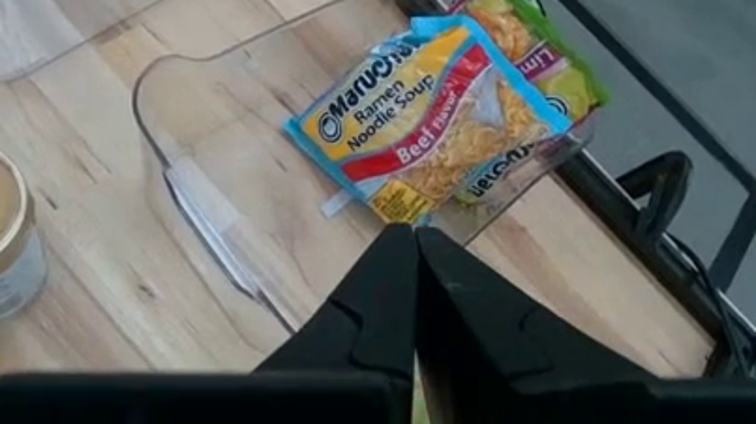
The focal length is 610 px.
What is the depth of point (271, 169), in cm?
41.2
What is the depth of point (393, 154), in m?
0.377
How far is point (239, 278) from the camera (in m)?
0.373
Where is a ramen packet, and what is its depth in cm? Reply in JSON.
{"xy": [436, 107], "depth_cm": 36.8}
